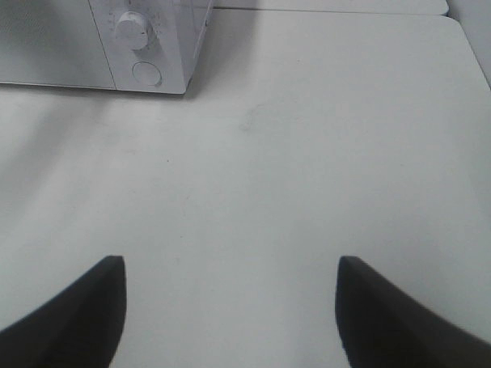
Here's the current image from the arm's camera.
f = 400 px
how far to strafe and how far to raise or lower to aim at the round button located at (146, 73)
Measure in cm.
Left 9.7cm, then up 1.6cm
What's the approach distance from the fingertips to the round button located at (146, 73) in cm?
41.4cm
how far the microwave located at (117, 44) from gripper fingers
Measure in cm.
42.1cm
